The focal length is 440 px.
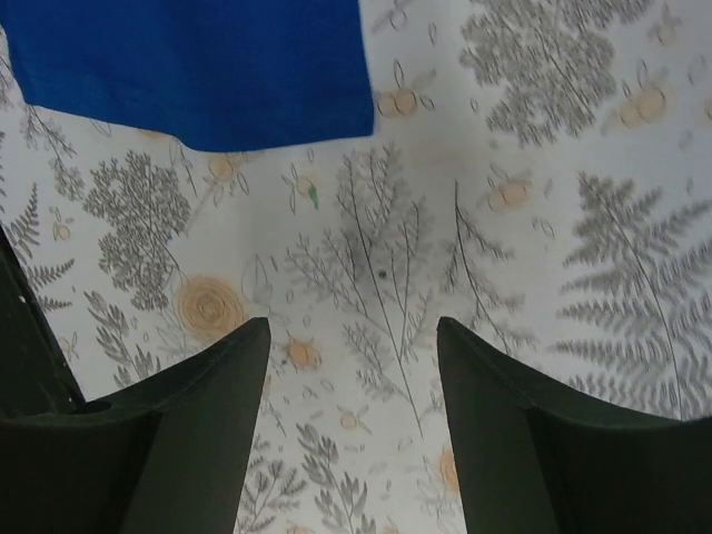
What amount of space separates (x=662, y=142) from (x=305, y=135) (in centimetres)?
14.7

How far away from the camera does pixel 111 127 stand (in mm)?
210

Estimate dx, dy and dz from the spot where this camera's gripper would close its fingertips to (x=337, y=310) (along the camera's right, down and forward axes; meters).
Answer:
(-0.008, 0.001, 0.073)

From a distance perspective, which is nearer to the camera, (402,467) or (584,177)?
(584,177)

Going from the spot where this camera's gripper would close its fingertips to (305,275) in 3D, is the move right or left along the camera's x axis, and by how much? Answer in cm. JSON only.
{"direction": "left", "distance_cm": 2.4}

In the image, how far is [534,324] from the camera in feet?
0.679

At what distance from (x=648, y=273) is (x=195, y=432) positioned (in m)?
0.194

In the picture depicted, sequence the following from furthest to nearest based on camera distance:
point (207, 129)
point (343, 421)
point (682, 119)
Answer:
point (343, 421) > point (207, 129) > point (682, 119)

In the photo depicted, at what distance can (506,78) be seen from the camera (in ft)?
0.572

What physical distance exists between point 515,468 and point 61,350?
0.926 ft

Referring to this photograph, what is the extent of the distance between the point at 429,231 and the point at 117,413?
0.155m

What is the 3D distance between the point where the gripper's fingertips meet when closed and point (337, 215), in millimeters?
73

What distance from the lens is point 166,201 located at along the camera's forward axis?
0.717 feet

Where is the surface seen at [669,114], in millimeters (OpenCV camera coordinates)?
(122, -62, 169)

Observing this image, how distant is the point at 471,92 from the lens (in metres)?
0.178

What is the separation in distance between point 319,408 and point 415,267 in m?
0.100

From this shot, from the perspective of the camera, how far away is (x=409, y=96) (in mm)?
183

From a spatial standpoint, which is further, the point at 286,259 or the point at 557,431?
the point at 286,259

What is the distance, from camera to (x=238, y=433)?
0.113 metres

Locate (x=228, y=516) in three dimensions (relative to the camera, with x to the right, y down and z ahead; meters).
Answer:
(-0.031, 0.059, 0.105)

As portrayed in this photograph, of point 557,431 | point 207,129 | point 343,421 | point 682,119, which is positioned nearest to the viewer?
point 557,431

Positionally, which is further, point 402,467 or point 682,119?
point 402,467

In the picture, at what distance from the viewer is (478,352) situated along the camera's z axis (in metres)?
0.109

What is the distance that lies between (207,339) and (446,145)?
0.162 m

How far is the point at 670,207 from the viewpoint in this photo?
180mm

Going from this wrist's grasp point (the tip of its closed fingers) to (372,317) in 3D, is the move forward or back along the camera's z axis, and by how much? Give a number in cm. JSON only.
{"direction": "forward", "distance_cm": 7.1}

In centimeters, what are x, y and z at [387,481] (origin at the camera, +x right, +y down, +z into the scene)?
(1.8, 12.2, 25.5)
